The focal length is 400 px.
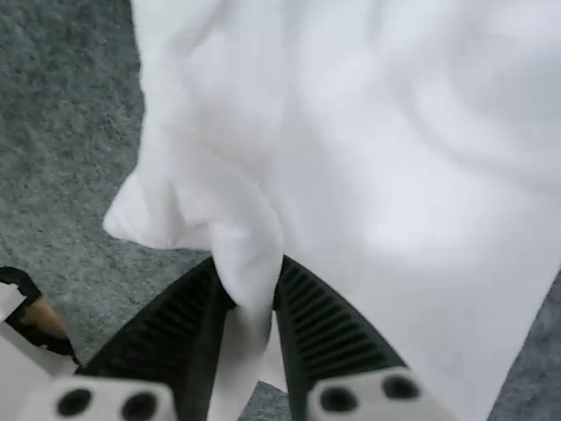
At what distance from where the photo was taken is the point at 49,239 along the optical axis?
177 millimetres

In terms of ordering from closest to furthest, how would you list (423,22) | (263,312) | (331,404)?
(331,404) < (423,22) < (263,312)

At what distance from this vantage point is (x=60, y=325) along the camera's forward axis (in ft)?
0.70

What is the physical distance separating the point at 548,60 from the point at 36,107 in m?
0.16

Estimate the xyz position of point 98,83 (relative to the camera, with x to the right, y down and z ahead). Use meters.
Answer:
(-0.059, -0.040, 0.133)

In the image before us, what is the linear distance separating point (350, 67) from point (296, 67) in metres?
0.01

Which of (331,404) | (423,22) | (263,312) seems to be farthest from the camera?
(263,312)

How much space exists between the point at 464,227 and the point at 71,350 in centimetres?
21.4

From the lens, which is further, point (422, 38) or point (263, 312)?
point (263, 312)

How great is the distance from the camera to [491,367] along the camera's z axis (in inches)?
6.37

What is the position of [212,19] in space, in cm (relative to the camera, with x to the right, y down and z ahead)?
(-1.7, -5.1, 11.0)

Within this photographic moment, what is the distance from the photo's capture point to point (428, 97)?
0.372 feet

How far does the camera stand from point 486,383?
166mm

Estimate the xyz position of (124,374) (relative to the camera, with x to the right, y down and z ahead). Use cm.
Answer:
(-3.0, 3.3, 7.9)

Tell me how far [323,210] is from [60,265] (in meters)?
0.13

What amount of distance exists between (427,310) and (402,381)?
0.08m

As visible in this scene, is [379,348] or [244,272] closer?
[379,348]

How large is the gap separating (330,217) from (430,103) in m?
0.05

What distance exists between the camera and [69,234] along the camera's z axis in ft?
0.57

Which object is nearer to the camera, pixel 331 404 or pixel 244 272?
pixel 331 404

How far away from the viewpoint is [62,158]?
0.15 meters

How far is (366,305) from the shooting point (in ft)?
0.51

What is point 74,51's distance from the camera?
12.8cm
